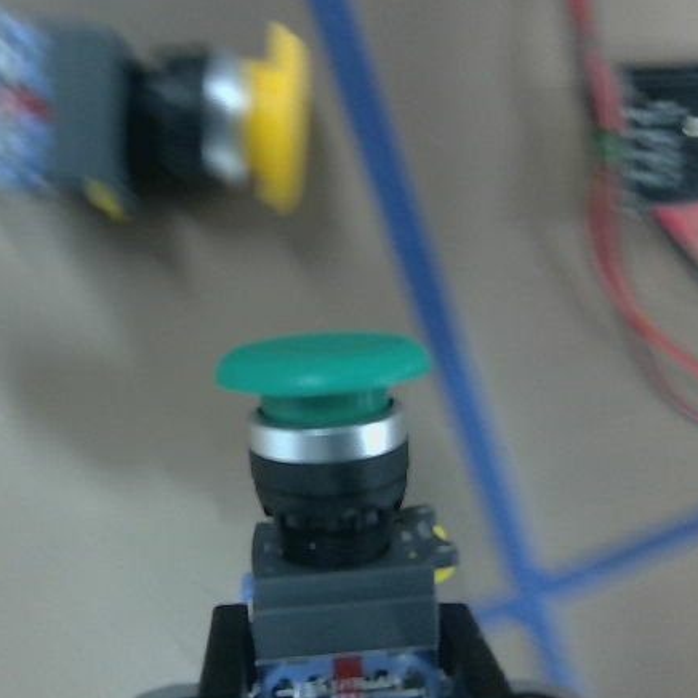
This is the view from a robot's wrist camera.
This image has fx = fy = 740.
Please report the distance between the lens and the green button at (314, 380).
5.0 inches
